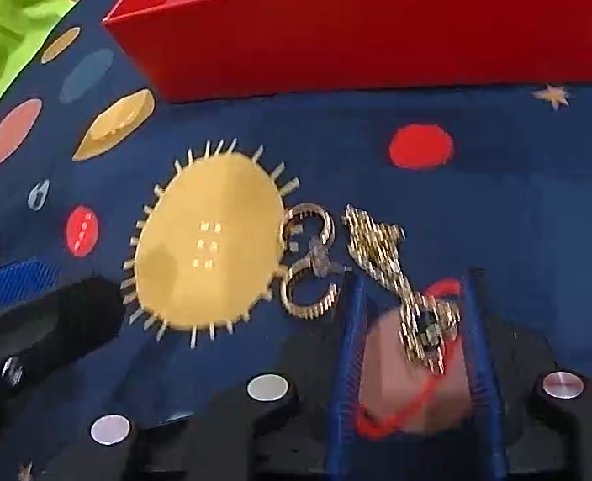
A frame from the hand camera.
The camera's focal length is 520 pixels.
Work out how far the red tray at (477, 41) is from the camera's viewpoint. Answer in inches. Leave out the unit.
5.4
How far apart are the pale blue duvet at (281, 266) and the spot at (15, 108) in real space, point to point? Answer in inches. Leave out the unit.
Not found
From where this photo was taken, how far away is the spot at (110, 69)? Answer in inches. Leave out the unit.
10.3
